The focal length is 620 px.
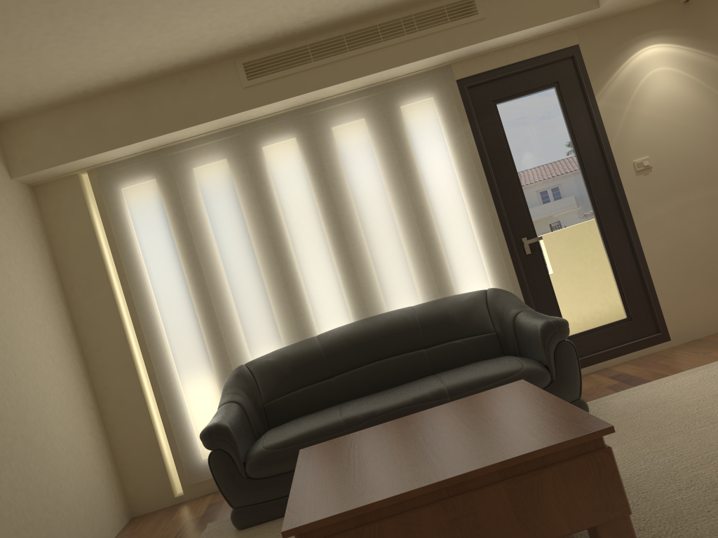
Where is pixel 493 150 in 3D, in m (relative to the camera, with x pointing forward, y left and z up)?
(4.83, -1.04, 0.92)

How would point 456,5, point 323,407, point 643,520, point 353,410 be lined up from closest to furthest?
point 643,520, point 353,410, point 323,407, point 456,5

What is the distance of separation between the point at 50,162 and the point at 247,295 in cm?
167

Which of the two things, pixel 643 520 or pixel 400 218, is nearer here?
pixel 643 520

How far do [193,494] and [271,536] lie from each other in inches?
58.0

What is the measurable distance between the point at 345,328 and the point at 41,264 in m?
2.22

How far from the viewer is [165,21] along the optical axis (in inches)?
144

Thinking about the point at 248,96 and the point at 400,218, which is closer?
the point at 248,96

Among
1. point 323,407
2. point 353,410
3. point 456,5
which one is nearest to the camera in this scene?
point 353,410

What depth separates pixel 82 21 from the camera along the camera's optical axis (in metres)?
3.39

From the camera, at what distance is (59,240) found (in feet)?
15.3

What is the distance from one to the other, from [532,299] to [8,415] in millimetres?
3613

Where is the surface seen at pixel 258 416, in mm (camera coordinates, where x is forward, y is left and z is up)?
(4231, 685, -1004)

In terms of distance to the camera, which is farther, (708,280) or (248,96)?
(708,280)

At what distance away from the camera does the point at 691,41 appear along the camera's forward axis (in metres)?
4.89

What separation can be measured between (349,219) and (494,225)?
3.66 ft

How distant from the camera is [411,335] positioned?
14.1 feet

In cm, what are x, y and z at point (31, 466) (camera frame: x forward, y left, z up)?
(356, 188, -113)

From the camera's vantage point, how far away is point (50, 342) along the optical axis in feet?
13.8

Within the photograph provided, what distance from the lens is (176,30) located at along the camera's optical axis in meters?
3.81

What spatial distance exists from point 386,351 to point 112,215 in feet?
7.53

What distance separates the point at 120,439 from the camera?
465cm

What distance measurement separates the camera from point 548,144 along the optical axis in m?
4.88
